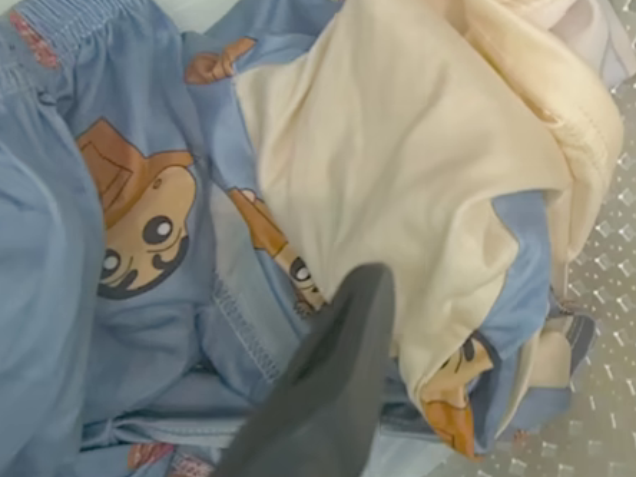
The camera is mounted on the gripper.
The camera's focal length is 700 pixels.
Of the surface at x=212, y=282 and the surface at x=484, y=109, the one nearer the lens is the surface at x=484, y=109.
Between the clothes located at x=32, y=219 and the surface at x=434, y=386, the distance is 10.1 cm.
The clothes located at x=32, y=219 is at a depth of 18.5 cm.
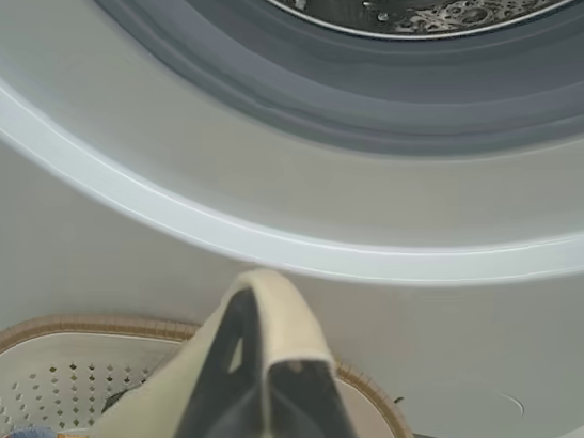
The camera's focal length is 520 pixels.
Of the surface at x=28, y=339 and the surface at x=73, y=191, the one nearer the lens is the surface at x=73, y=191.
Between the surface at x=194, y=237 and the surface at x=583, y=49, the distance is 20.4 cm.
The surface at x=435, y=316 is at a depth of 32.4 cm.
